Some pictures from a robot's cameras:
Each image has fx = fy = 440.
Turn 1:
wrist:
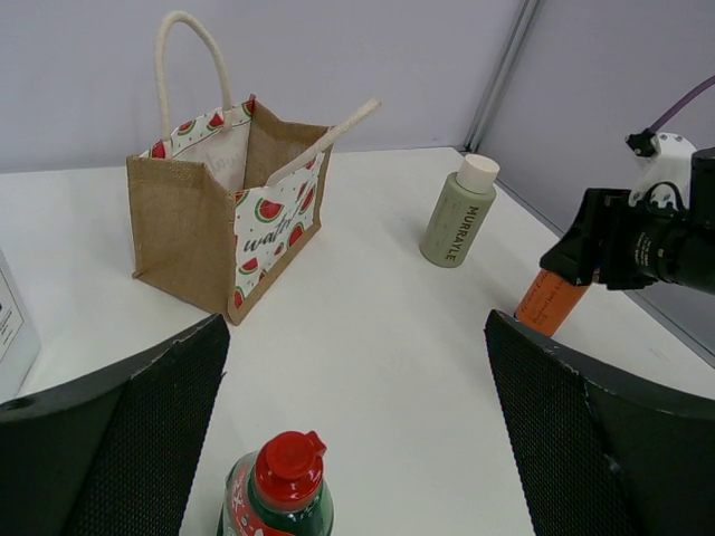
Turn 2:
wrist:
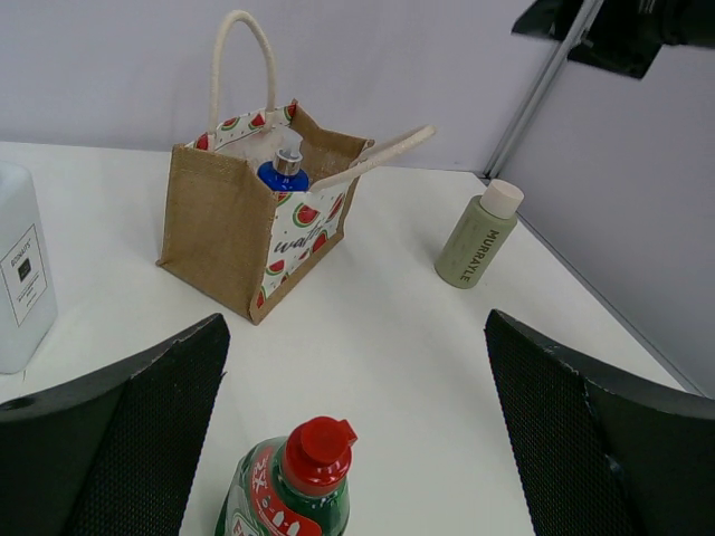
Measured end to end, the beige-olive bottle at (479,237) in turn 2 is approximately 160 mm.
